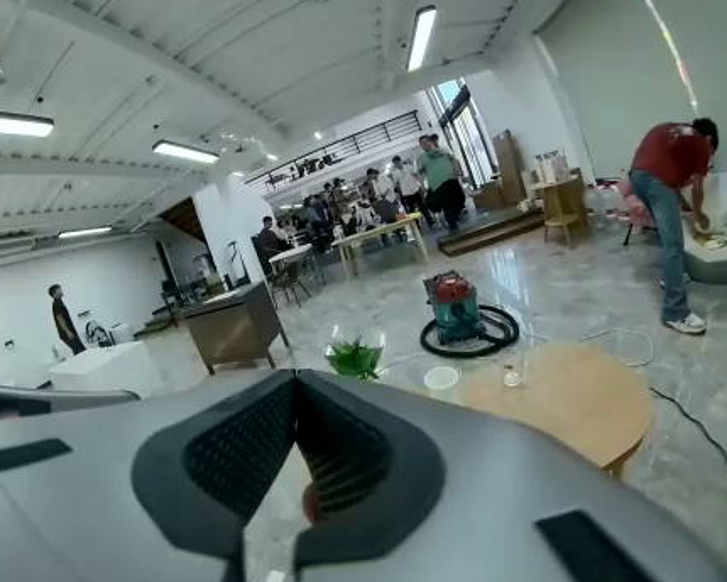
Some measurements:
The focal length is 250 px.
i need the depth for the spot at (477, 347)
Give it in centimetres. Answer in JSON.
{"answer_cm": 171.7}

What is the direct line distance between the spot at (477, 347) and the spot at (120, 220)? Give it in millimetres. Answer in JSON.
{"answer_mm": 5986}

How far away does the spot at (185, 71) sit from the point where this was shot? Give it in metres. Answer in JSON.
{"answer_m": 1.276}

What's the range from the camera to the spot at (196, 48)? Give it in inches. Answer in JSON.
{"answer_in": 45.7}

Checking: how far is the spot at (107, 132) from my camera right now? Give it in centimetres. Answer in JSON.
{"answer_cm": 146.4}

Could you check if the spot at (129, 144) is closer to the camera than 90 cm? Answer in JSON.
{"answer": false}

